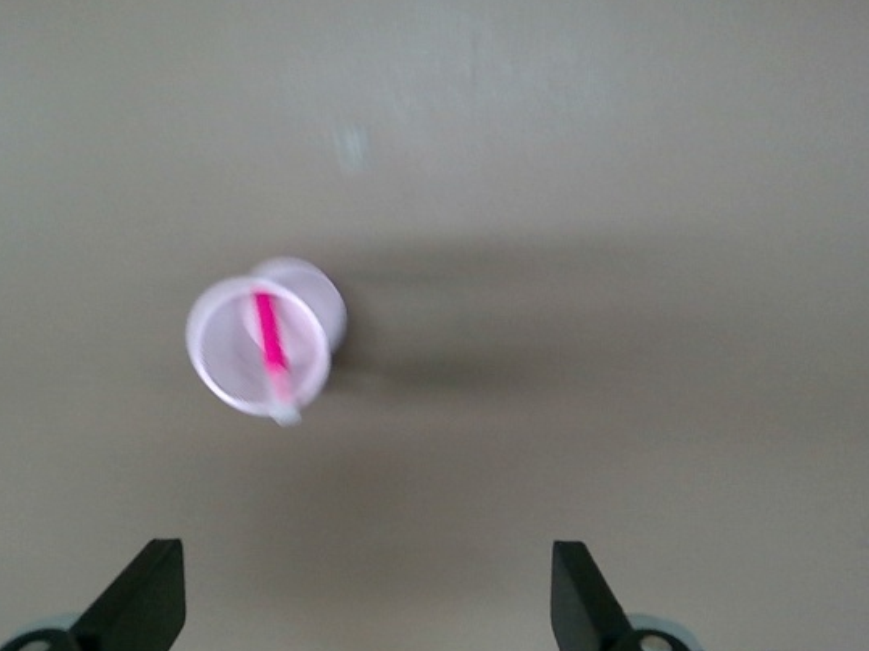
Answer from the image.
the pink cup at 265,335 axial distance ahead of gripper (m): 0.29
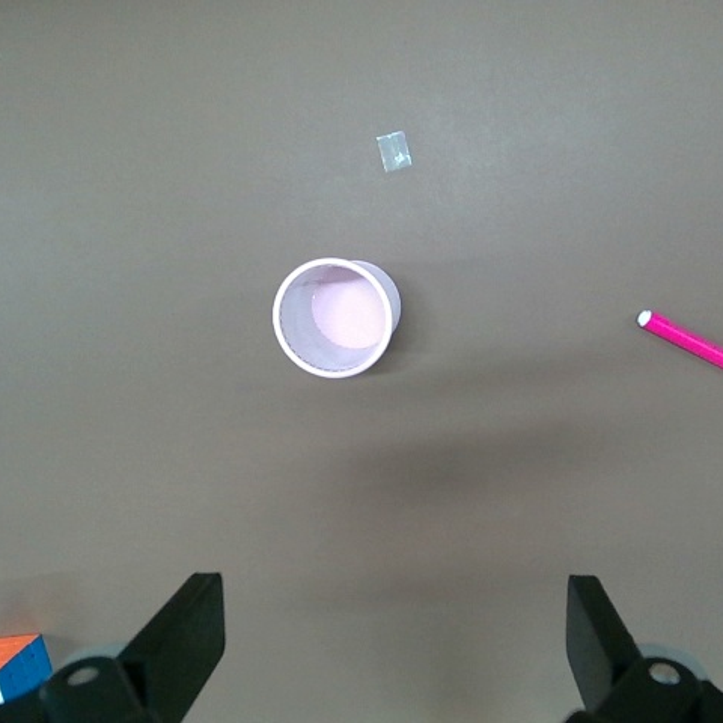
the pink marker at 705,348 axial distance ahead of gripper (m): 0.35
